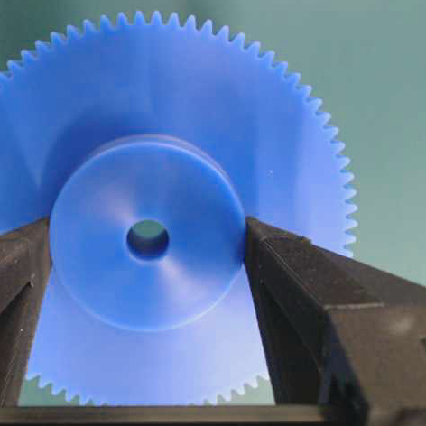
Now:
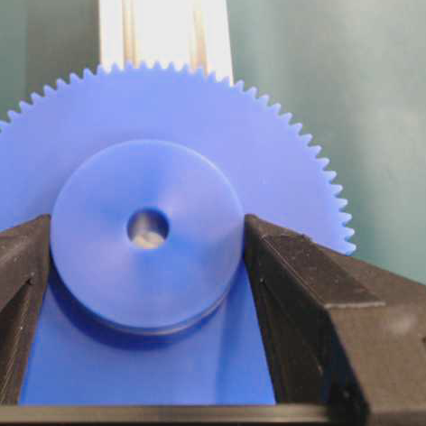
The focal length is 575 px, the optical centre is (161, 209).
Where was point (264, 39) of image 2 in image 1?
out of view
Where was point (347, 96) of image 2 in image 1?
out of view
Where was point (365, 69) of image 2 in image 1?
out of view
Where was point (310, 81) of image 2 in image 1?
out of view
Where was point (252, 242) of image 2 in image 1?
on the gripper
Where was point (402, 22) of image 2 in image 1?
out of view
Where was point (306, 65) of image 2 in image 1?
out of view
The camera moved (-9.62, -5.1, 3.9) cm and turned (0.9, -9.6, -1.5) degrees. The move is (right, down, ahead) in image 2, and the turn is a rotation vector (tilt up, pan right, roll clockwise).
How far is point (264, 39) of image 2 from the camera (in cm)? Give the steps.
In image 1: out of view, so can't triangulate
Depth by eye ~ 20.7 cm
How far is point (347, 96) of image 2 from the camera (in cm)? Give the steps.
In image 1: out of view, so can't triangulate
Depth by eye ~ 19.9 cm
